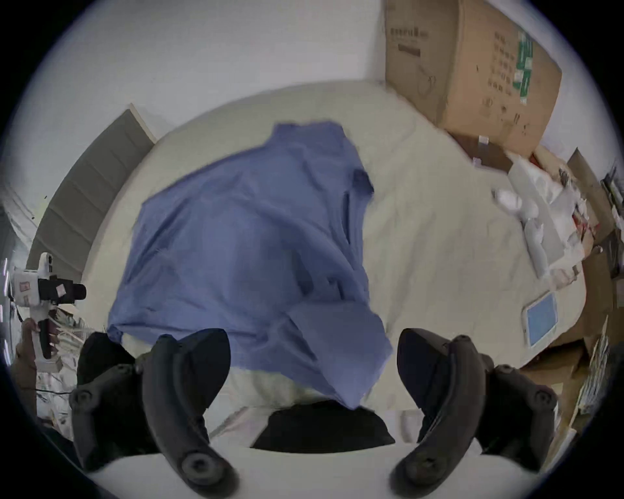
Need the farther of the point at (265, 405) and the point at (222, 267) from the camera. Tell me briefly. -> Farther: the point at (222, 267)
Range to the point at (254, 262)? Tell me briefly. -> About 10.4 inches from the camera.
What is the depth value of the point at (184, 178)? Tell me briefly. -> The camera is 16.3 inches from the point at (184, 178).
